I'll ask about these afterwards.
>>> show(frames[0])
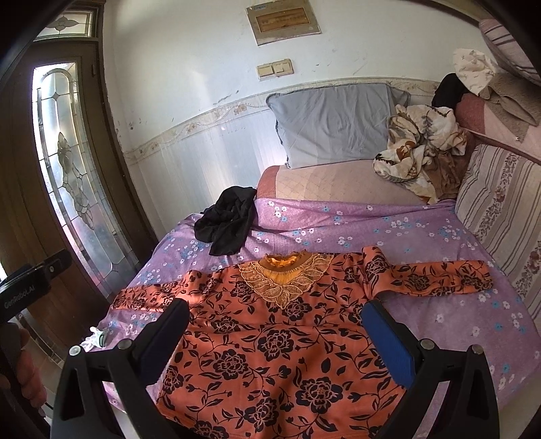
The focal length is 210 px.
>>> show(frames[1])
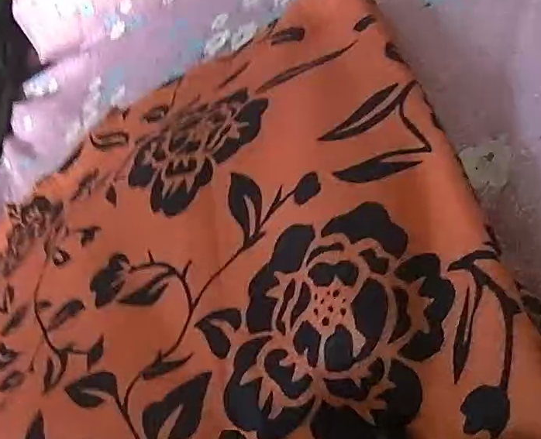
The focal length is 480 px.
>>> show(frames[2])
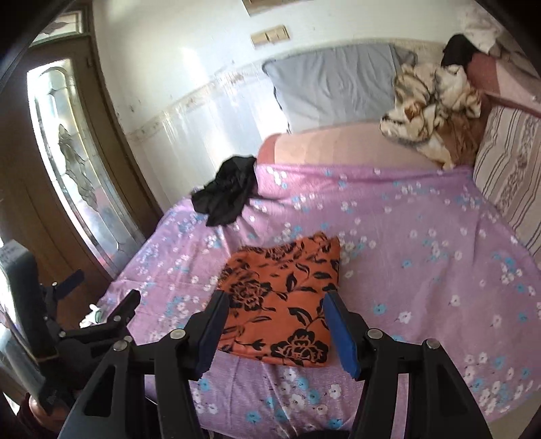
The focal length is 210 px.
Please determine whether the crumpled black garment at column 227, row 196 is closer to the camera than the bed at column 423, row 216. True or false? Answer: False.
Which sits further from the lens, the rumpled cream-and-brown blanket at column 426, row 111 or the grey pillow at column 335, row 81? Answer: grey pillow
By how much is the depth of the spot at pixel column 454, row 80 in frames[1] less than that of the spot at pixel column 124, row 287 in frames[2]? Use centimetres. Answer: 39.5
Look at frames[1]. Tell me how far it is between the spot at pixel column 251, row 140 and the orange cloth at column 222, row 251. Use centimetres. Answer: 5.0
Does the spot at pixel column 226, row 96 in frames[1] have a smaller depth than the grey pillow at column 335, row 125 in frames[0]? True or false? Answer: True.
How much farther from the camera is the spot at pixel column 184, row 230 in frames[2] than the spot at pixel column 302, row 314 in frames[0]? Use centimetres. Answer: 33.1
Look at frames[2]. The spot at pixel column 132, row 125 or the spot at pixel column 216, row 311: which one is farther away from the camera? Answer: spot at pixel column 132, row 125
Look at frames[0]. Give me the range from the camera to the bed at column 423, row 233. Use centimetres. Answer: 58.5
